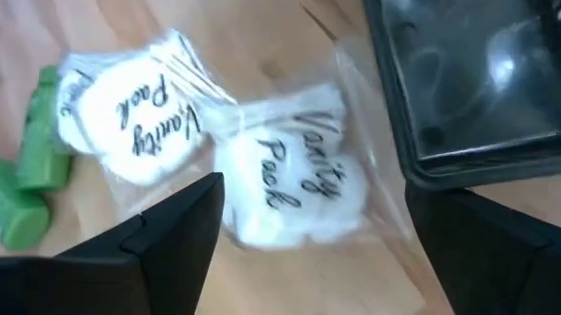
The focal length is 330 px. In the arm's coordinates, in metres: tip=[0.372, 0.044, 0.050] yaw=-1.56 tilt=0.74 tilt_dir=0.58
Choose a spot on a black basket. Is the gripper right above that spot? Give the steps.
Black basket: at (488, 25)
Where the gripper would land: (356, 195)
Error right in the picture ~ 0.062 m
Error up in the picture ~ 0.076 m
Picture right, in the arm's axes = (cos(yaw), sin(yaw)) = (cos(-1.56), sin(-1.56)) = (0.011, -1.000)
Picture up, in the arm's axes = (-sin(yaw), cos(yaw)) = (1.000, 0.011)
Move = error right * picture right + error up * picture up = 0.062 * (0.011, -1.000) + 0.076 * (1.000, 0.011) = (0.077, -0.061) m
New position = tip + move = (0.372, 0.044) + (0.077, -0.061) = (0.449, -0.017) m
Length of the move = sqrt(0.077**2 + (-0.061)**2) = 0.098 m
Lined up (within 0.02 m)? 0.098 >= 0.02, so no
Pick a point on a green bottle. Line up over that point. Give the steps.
Green bottle: at (45, 162)
Where the gripper would land: (356, 195)
Error right in the picture ~ -0.224 m
Error up in the picture ~ 0.028 m
Picture right, in the arm's axes = (cos(yaw), sin(yaw)) = (cos(-1.56), sin(-1.56)) = (0.011, -1.000)
Picture up, in the arm's axes = (-sin(yaw), cos(yaw)) = (1.000, 0.011)
Move = error right * picture right + error up * picture up = -0.224 * (0.011, -1.000) + 0.028 * (1.000, 0.011) = (0.026, 0.224) m
New position = tip + move = (0.372, 0.044) + (0.026, 0.224) = (0.398, 0.268) m
Length of the move = sqrt(0.026**2 + 0.224**2) = 0.226 m
Already lined up (within 0.02 m)? 0.226 >= 0.02, so no
